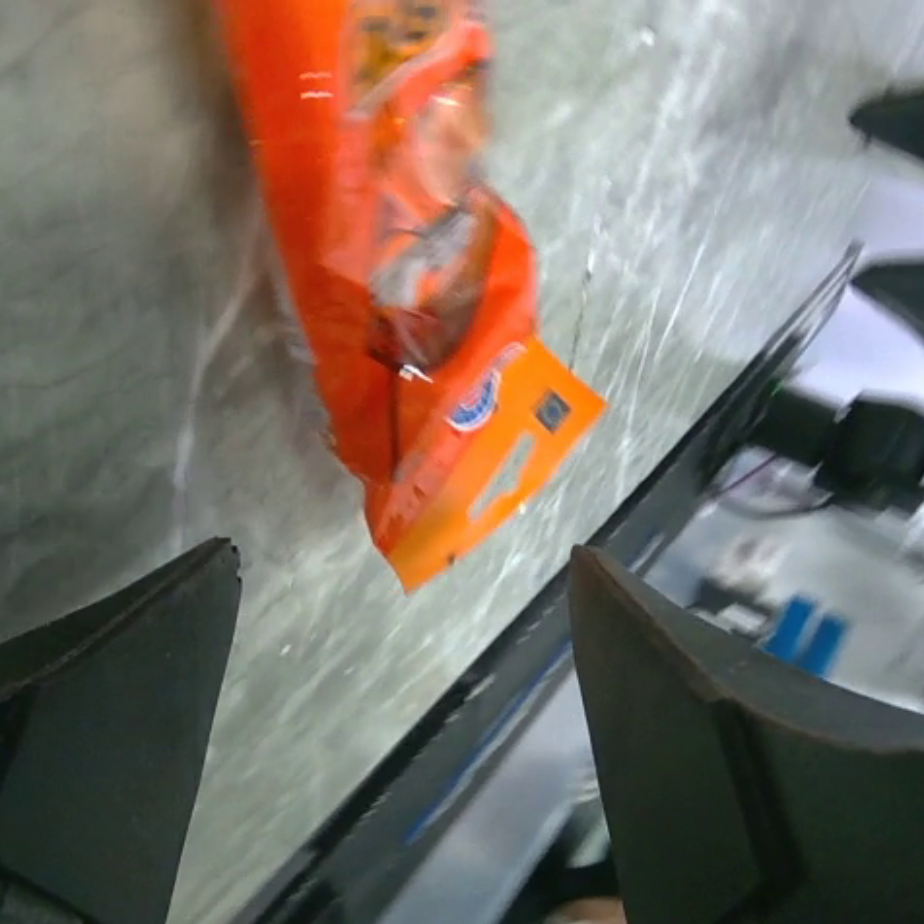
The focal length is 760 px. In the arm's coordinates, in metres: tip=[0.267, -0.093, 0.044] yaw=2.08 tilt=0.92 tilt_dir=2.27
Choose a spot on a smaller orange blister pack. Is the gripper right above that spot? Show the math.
Smaller orange blister pack: at (410, 276)
Where the gripper would land: (255, 471)
Offset right in the picture ≈ 0.019 m
Offset up in the picture ≈ 0.049 m
Picture right, in the arm's axes = (cos(yaw), sin(yaw)) = (cos(2.08), sin(2.08)) = (-0.487, 0.873)
Picture up, in the arm's axes = (-sin(yaw), cos(yaw)) = (-0.873, -0.487)
Move = offset right × picture right + offset up × picture up = 0.019 × (-0.487, 0.873) + 0.049 × (-0.873, -0.487) = (-0.052, -0.007) m
New position = tip + move = (0.267, -0.093) + (-0.052, -0.007) = (0.215, -0.100) m
Length of the move = √((-0.052)² + (-0.007)²) = 0.052 m
Lined up (within 0.02 m)? 0.052 ≥ 0.02, so no
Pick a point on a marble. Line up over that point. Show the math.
Marble: at (57, 389)
Where the gripper would land: (255, 471)
Offset right in the picture ≈ -0.035 m
Offset up in the picture ≈ 0.042 m
Picture right, in the arm's axes = (cos(yaw), sin(yaw)) = (cos(2.08), sin(2.08)) = (-0.487, 0.873)
Picture up, in the arm's axes = (-sin(yaw), cos(yaw)) = (-0.873, -0.487)
Move = offset right × picture right + offset up × picture up = -0.035 × (-0.487, 0.873) + 0.042 × (-0.873, -0.487) = (-0.020, -0.051) m
New position = tip + move = (0.267, -0.093) + (-0.020, -0.051) = (0.247, -0.144) m
Length of the move = √((-0.020)² + (-0.051)²) = 0.055 m
Lined up before the move (within 0.02 m)? 0.055 ≥ 0.02, so no
